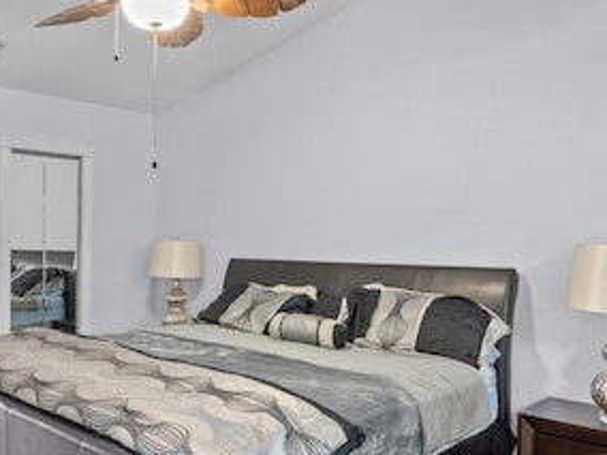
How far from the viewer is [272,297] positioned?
13.9 feet

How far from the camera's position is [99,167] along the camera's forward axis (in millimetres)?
5287

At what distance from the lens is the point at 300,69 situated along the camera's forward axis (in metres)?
4.73

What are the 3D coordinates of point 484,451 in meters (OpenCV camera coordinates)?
(0.87, 1.11, 3.45)

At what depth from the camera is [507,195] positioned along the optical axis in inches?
151

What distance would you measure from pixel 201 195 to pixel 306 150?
110 centimetres

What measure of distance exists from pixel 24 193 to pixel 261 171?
5.89ft

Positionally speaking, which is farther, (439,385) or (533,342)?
(533,342)

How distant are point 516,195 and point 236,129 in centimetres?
217

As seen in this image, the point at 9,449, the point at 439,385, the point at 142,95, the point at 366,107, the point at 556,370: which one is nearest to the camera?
the point at 9,449

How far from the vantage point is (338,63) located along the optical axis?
14.8 ft

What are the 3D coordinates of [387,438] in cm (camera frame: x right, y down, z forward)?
(30, 79, 256)

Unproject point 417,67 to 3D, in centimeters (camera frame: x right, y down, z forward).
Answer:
(65, -95, 418)

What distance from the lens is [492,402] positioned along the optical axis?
11.6ft

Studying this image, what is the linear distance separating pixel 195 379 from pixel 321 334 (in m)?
1.31

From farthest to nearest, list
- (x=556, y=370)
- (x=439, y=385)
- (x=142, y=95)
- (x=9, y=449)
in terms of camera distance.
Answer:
(x=142, y=95), (x=556, y=370), (x=439, y=385), (x=9, y=449)

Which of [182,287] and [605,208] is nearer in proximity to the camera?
[605,208]

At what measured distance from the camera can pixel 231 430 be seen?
1.97 meters

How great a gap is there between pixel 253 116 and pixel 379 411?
2.93m

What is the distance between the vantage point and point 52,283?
198 inches

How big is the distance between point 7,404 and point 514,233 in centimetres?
272

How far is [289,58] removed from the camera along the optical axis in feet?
15.7

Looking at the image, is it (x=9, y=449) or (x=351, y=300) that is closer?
(x=9, y=449)
